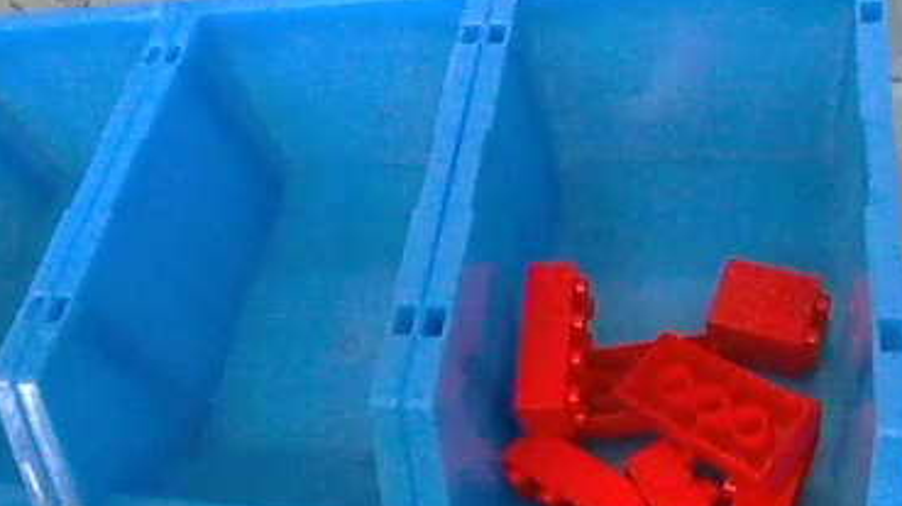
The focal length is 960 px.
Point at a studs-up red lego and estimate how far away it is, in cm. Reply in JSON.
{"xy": [768, 319], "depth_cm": 37.4}
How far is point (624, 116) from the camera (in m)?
0.440
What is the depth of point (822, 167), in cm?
43.2
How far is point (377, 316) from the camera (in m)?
0.460
